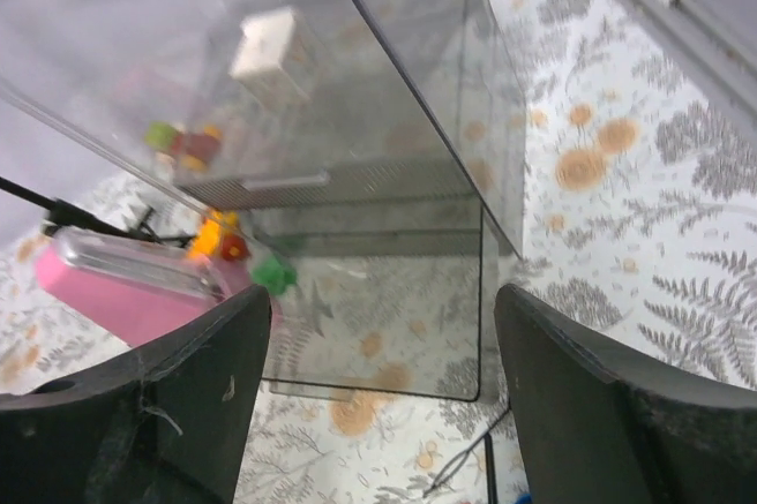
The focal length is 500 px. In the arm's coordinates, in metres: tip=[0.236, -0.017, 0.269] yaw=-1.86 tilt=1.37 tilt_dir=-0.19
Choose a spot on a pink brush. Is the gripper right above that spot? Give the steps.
Pink brush: pixel (129, 283)
Going straight down, the gripper lands at: (546, 408)
Offset right in the picture ≈ -0.272 m
Offset up in the picture ≈ 0.090 m
Picture right, in the arm's axes = (cos(yaw), sin(yaw)) = (cos(-1.86), sin(-1.86)) = (-0.285, -0.958)
Picture up, in the arm's axes = (-sin(yaw), cos(yaw)) = (0.958, -0.285)
Move = offset right × picture right + offset up × picture up = -0.272 × (-0.285, -0.958) + 0.090 × (0.958, -0.285) = (0.164, 0.235) m
Target = tip + move = (0.236, -0.017) + (0.164, 0.235) = (0.400, 0.218) m
Distance to move = √(0.164² + 0.235²) = 0.287 m
Lined up (within 0.02 m)? 0.287 ≥ 0.02, so no
